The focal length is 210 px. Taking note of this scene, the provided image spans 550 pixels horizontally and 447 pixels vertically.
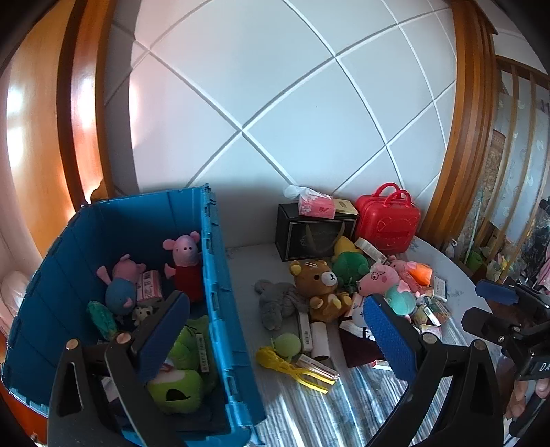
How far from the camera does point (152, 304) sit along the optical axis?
1.684 feet

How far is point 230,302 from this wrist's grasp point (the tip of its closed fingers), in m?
0.15

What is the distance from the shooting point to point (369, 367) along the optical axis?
1.399 ft

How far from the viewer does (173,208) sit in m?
0.55

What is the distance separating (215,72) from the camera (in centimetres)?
46.8

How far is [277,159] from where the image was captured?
26.92 inches

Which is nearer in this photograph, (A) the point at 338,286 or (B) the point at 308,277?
(B) the point at 308,277

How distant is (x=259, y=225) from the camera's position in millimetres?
811

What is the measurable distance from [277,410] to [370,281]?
1.397ft

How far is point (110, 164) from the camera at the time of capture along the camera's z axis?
18.75 inches

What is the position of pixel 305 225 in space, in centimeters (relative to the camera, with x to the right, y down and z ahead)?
(10.3, -2.6, 69.5)

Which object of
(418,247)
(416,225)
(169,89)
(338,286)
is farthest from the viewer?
(418,247)

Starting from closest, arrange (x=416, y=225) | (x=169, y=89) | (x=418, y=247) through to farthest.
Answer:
(x=169, y=89), (x=416, y=225), (x=418, y=247)

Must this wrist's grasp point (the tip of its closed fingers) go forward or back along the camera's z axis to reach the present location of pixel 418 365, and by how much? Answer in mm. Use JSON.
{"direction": "back", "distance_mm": 76}

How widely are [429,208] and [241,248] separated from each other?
3.477 ft

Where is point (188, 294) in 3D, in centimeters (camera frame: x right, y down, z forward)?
(-23.9, 17.1, 54.2)

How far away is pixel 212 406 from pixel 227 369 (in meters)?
0.30

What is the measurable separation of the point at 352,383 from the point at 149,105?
935 millimetres

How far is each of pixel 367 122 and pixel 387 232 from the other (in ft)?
1.41

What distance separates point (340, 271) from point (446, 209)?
87.6cm

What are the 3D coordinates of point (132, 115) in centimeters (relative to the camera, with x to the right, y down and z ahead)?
(-42.9, -35.8, 45.9)

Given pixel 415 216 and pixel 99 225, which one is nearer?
pixel 99 225

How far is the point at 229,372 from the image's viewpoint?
17.0 centimetres

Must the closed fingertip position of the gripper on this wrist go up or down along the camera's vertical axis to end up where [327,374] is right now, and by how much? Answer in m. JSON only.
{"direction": "down", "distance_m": 0.292}

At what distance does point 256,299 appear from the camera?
0.62 m

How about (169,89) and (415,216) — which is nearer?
(169,89)

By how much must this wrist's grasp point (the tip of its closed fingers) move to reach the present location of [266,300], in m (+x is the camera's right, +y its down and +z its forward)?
(-0.020, 0.141, 0.411)
